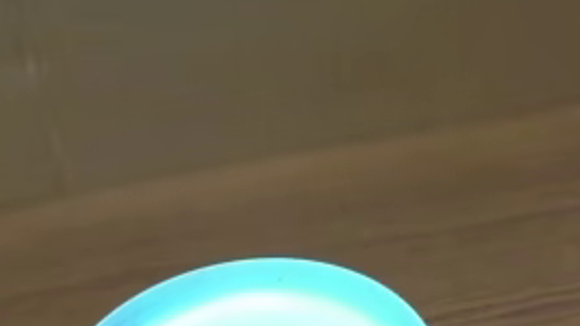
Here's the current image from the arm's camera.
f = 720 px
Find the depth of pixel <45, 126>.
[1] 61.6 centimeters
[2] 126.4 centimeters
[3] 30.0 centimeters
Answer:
[1] 61.6 centimeters
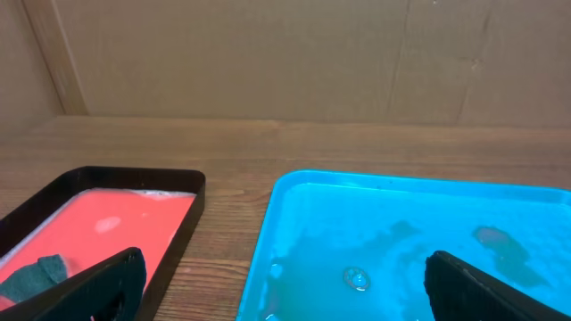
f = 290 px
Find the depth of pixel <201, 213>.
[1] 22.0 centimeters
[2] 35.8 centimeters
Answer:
[2] 35.8 centimeters
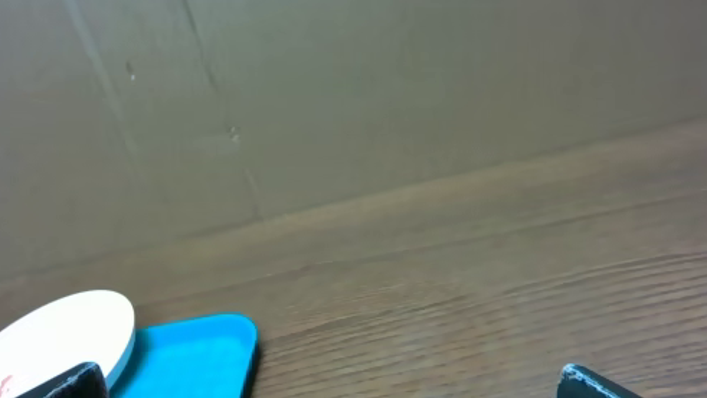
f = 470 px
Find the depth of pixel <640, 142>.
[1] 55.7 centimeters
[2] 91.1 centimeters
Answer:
[1] 55.7 centimeters
